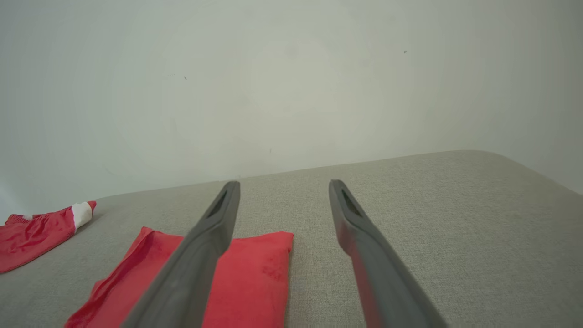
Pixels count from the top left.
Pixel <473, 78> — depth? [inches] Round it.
22 inches

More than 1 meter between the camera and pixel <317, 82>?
no

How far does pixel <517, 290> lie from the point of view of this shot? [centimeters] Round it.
18 centimeters

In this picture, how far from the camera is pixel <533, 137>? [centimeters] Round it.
58 centimeters

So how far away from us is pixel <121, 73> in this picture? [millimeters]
644 millimeters

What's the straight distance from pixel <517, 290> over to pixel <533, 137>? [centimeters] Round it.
64 centimeters

